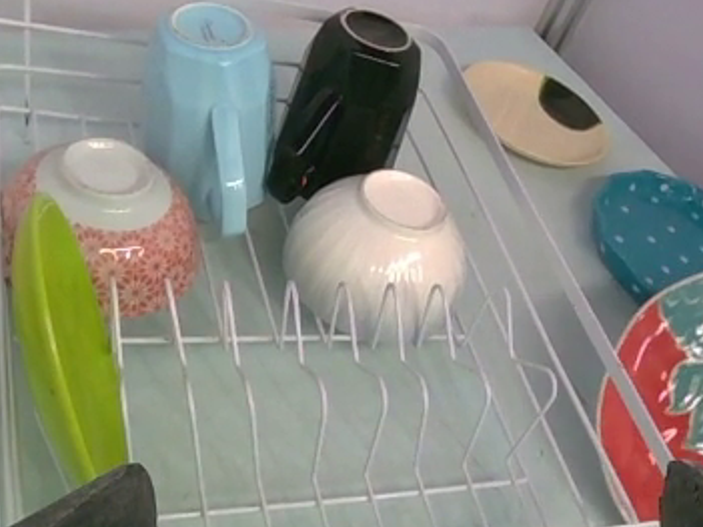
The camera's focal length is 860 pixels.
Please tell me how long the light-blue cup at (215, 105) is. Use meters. 0.127 m
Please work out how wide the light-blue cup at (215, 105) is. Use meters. 0.072 m
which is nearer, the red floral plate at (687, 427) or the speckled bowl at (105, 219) The speckled bowl
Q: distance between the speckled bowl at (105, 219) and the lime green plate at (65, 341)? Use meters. 0.147 m
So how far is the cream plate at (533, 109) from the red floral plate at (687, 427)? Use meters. 0.410 m
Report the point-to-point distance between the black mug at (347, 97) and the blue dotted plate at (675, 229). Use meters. 0.370 m
